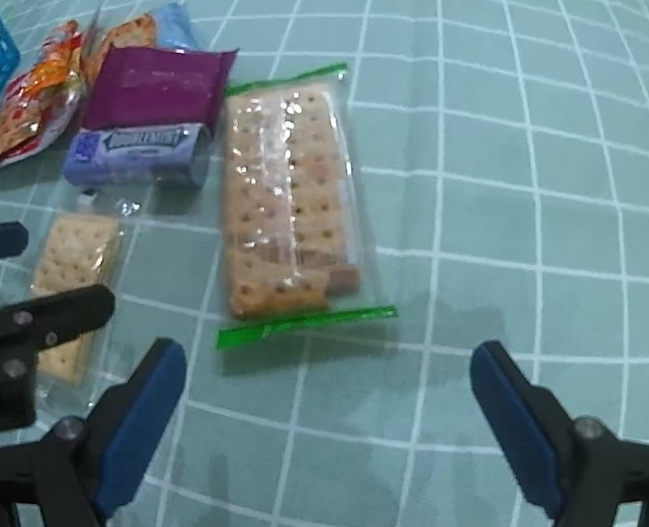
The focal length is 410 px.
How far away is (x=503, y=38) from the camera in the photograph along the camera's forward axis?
0.616 ft

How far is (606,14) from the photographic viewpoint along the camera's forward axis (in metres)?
0.191

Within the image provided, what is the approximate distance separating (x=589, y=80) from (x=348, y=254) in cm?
16.9

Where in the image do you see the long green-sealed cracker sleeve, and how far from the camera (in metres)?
[289,201], 0.158 metres

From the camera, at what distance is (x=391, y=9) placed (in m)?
0.202

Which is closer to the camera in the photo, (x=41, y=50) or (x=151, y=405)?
(x=151, y=405)

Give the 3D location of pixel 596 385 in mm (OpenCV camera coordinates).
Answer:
(106, 50, 130)

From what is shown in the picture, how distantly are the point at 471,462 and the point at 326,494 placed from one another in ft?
0.173

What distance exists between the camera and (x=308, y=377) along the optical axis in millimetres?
145

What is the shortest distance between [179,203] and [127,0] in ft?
0.678

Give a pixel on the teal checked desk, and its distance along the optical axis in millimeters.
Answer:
[525, 115], 170 millimeters

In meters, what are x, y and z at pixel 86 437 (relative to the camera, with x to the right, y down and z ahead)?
(-0.048, 0.036, 0.068)

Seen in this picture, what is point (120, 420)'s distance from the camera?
0.074 meters

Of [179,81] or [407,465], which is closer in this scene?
[407,465]

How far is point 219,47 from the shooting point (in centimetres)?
20.5

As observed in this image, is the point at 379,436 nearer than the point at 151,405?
No

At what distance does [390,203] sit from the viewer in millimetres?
163

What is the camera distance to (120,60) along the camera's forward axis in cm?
17.5

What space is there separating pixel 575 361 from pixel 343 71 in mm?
170
